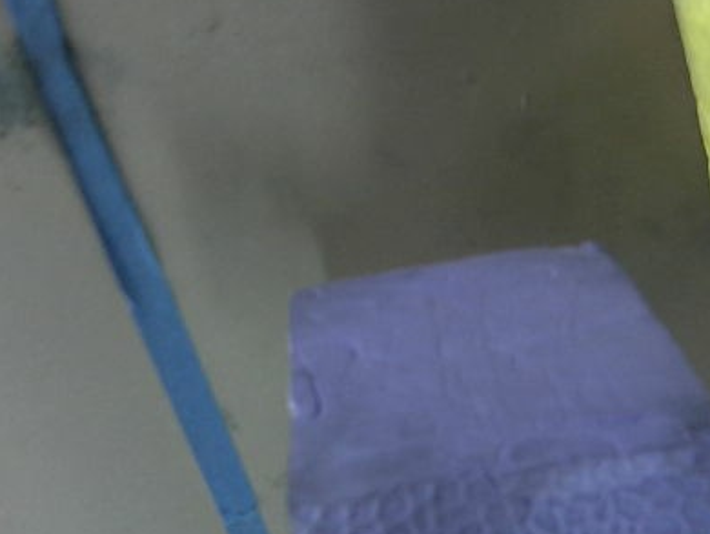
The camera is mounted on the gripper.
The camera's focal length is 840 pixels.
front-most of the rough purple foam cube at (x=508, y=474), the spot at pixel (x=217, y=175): The rough purple foam cube at (x=508, y=474)
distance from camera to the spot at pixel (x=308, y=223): 19cm
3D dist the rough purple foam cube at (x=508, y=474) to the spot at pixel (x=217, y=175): 10cm
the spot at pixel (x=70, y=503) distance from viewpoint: 22cm
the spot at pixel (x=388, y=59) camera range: 17cm
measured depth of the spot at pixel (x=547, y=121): 18cm
